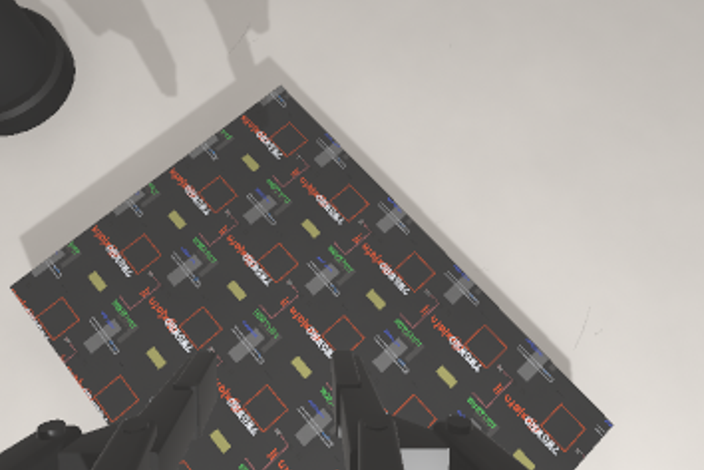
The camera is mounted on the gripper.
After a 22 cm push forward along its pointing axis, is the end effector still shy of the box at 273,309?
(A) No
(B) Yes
(A)
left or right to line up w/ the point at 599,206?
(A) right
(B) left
(A)
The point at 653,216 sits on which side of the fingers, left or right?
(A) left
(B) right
(B)
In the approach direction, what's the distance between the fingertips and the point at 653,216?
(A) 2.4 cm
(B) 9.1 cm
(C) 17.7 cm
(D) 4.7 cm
(C)
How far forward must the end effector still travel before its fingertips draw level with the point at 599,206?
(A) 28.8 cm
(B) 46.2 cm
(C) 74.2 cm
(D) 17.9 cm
(D)
